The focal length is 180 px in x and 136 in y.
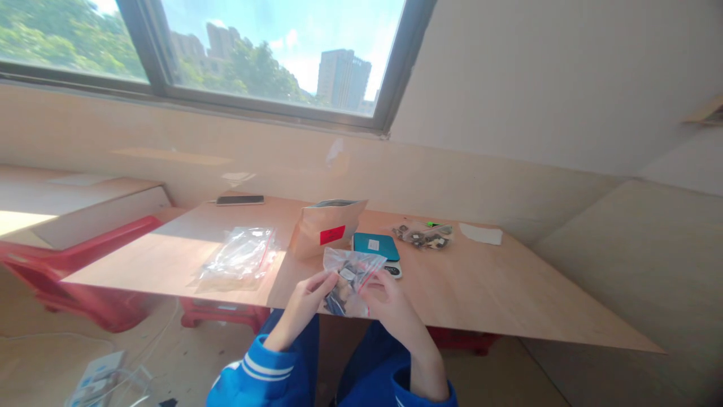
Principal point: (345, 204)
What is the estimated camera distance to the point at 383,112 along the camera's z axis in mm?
570

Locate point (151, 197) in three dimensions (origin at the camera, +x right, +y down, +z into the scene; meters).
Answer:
(-0.779, -0.038, 0.724)

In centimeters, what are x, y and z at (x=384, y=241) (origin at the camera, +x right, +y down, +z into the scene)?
(12.3, 15.1, 56.4)

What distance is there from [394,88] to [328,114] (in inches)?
8.55

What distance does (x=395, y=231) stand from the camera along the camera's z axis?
2.073 feet

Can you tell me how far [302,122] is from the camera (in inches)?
23.50

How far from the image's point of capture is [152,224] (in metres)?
0.697

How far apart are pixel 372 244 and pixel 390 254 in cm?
6.5

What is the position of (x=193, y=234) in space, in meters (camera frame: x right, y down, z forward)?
(-0.438, 0.116, 0.520)

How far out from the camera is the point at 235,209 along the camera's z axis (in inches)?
25.72

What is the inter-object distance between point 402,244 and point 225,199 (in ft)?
2.201

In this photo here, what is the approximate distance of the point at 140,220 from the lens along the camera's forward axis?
696mm

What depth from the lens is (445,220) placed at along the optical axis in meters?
0.789

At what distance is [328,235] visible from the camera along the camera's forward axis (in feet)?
1.418

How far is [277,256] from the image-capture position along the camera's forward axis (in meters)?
0.473

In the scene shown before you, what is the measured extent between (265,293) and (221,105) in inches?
29.17
